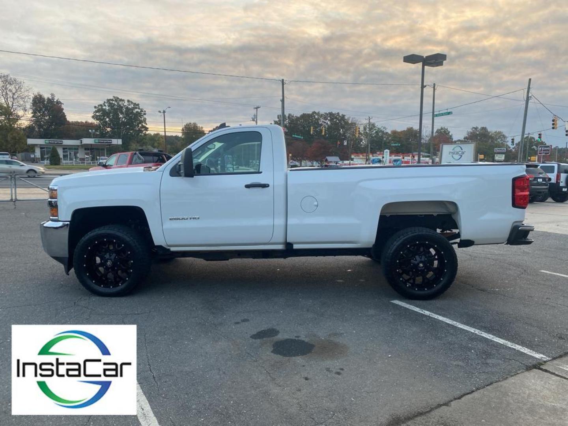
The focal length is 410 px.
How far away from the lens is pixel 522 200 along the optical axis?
16.3 feet

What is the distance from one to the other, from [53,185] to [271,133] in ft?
9.13

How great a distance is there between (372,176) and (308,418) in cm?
296

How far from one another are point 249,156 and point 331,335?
2357mm

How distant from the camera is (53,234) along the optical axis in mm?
5043

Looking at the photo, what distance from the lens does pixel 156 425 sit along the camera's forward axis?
270 cm

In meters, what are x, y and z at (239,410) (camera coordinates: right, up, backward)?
(-0.31, -1.37, -2.87)

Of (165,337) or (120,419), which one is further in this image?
(165,337)

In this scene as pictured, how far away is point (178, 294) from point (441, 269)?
131 inches

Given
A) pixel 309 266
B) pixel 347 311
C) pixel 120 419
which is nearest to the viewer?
pixel 120 419

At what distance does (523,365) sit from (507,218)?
2068mm

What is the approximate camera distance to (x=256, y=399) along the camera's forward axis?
3.00 m

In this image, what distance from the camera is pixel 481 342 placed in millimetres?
3949

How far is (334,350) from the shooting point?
149 inches

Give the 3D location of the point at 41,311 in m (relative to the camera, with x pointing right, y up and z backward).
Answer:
(-2.72, -1.11, -4.61)

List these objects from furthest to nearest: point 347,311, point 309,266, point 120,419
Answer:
point 309,266, point 347,311, point 120,419

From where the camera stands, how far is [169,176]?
501cm

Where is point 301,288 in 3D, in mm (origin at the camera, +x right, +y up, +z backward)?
(246, -1030, -5648)

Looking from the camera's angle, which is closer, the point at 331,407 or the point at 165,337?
the point at 331,407

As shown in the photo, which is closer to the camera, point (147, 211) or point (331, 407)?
point (331, 407)

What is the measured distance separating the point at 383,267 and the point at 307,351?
173 cm

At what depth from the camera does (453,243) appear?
5.54 metres

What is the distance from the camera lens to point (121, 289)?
5098 mm
